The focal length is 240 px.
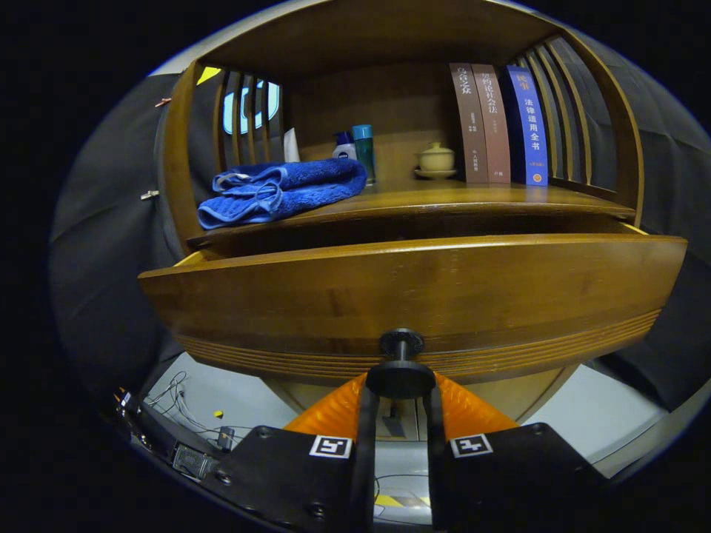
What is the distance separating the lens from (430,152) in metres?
0.369

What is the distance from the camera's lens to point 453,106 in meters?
0.383

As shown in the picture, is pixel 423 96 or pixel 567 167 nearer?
pixel 567 167

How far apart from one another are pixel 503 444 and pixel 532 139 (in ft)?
1.352

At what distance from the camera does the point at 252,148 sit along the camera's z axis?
373 mm

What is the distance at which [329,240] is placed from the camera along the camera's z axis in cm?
23.6

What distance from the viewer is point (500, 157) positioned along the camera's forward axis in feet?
0.945

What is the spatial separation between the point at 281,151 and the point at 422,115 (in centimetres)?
31.2

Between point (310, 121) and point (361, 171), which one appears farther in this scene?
point (310, 121)

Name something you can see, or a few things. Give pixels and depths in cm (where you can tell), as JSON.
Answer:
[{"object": "folded blue towel", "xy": [278, 191], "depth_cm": 20.1}, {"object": "wooden drawer", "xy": [412, 289]}, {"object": "saucer", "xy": [435, 174], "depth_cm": 39.0}, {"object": "countertop", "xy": [456, 198], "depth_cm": 20.5}]

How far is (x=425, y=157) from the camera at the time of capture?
0.381 meters

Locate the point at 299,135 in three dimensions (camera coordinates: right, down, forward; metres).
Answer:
(-0.152, -0.358, 0.497)

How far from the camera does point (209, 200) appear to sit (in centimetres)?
27.1

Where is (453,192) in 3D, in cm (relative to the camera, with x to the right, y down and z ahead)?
(10.5, -9.6, 24.2)

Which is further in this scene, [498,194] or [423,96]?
[423,96]

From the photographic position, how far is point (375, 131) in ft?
1.501

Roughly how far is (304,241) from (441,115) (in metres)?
0.442

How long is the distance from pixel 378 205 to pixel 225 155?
29.2 centimetres
